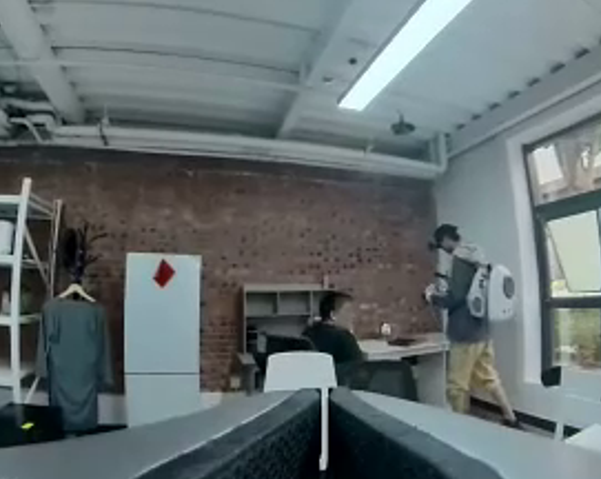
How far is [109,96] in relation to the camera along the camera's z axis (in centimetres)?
257.4

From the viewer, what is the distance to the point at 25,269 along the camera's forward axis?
7.937 ft

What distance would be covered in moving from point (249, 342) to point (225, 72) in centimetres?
221.5

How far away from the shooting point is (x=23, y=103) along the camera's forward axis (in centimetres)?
219.2

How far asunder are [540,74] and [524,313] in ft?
6.576

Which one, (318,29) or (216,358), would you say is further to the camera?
(216,358)

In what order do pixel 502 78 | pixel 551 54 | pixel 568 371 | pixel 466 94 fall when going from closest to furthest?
1. pixel 568 371
2. pixel 551 54
3. pixel 502 78
4. pixel 466 94

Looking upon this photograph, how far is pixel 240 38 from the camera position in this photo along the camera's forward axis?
1.985 metres

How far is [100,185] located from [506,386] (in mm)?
4073

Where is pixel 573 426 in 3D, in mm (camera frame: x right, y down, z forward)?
(2016, 1443, 1881)

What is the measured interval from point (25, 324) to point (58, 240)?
785mm

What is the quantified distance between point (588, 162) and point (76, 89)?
4.336 m

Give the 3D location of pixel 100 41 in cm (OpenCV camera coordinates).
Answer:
(-137.3, -132.4, 189.7)

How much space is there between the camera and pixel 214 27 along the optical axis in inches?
73.69

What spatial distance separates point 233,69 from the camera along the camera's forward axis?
2.324m

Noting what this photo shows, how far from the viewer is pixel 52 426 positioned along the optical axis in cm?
174.9

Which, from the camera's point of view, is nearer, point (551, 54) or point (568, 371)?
point (568, 371)

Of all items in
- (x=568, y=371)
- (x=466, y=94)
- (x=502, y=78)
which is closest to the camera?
(x=568, y=371)

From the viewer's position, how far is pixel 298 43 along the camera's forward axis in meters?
2.031

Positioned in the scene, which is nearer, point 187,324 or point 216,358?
point 187,324

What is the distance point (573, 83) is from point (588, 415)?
7.430ft

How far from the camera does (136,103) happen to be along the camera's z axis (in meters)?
2.720

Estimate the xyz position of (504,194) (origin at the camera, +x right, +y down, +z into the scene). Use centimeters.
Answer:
(188.9, -41.4, 277.1)
